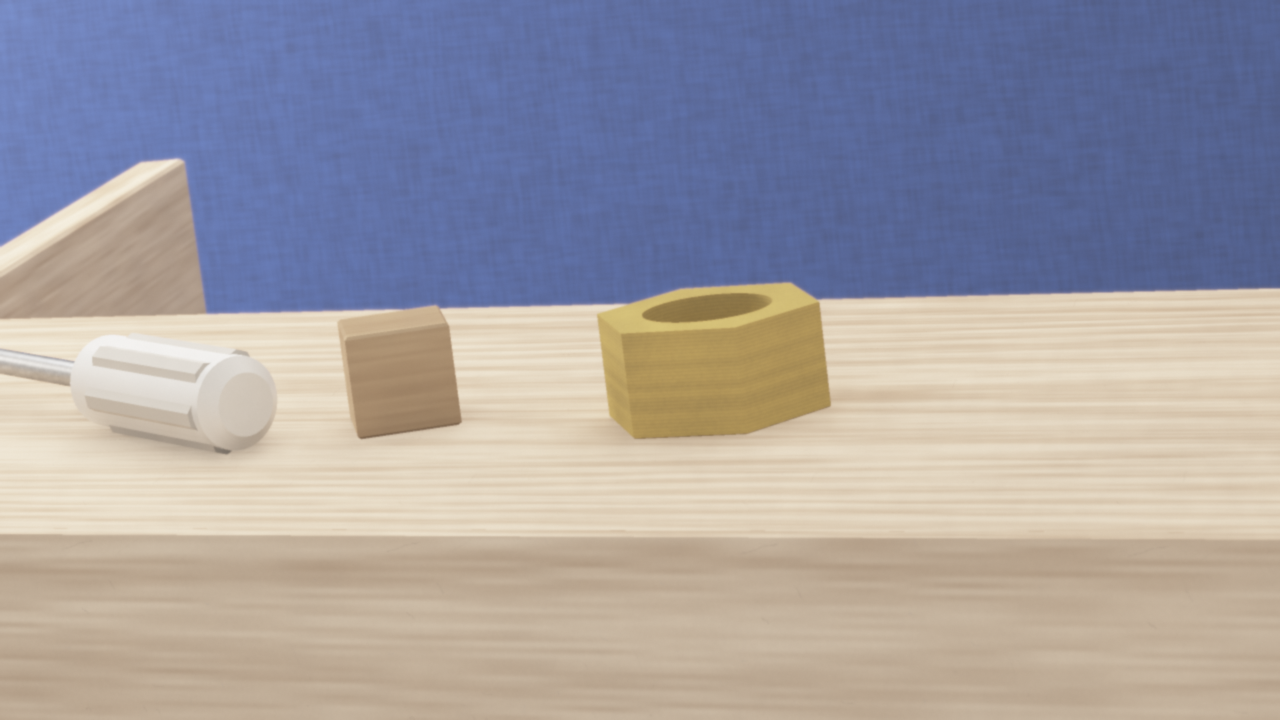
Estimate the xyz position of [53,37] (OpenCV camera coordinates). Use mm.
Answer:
(-225, -124, 1561)

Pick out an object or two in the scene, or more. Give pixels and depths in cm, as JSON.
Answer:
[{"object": "screwdriver", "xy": [162, 389], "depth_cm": 79.4}, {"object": "cube", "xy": [399, 372], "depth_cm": 78.9}]

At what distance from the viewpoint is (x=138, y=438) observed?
816mm

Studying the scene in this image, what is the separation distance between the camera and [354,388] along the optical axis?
2.585 ft

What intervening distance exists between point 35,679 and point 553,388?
0.410 ft

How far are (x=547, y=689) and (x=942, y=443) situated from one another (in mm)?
85

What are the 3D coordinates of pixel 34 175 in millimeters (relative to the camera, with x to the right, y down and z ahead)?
(-234, -71, 1577)

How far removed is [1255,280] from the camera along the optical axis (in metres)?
1.45

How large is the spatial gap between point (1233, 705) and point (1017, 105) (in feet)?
2.69

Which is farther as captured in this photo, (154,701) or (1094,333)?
(1094,333)

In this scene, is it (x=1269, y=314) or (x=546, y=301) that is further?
(x=546, y=301)

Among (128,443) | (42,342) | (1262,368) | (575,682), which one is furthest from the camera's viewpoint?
(42,342)

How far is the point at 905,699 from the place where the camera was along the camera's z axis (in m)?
0.68

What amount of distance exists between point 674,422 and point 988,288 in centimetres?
72.8

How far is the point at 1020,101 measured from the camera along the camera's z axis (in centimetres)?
145.7

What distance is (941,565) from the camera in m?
0.67

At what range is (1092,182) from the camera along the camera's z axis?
1456mm

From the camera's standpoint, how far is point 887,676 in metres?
0.68
